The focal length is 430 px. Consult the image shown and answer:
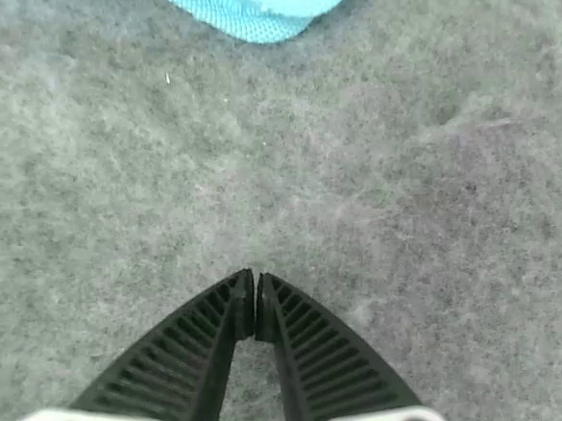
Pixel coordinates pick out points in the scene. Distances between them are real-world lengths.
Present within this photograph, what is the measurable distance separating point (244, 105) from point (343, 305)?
72 millimetres

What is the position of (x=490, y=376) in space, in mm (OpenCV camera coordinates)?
(70, 55, 142)

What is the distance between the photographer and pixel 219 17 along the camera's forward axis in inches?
5.19

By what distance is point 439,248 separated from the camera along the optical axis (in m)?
0.144

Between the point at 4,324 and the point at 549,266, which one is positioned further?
the point at 549,266

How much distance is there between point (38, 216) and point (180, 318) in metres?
0.059

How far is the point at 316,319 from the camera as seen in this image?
109mm

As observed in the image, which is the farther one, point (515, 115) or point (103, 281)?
point (515, 115)

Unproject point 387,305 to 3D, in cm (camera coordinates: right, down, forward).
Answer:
(3.5, 3.1, 14.0)

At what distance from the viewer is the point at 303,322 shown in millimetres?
105

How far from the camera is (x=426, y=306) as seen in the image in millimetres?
142

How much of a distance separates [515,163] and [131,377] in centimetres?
13.7

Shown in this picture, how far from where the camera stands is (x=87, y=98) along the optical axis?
13.4 centimetres

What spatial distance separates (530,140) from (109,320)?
0.151 meters

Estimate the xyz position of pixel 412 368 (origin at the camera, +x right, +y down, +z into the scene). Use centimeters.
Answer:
(4.3, 5.1, 13.9)

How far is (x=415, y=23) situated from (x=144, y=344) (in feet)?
0.435

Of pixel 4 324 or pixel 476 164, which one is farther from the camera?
pixel 476 164

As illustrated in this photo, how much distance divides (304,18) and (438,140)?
60 millimetres

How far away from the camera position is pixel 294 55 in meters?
0.143

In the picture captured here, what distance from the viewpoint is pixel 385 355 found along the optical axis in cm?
13.9

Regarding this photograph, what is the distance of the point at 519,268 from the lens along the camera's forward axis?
0.147m
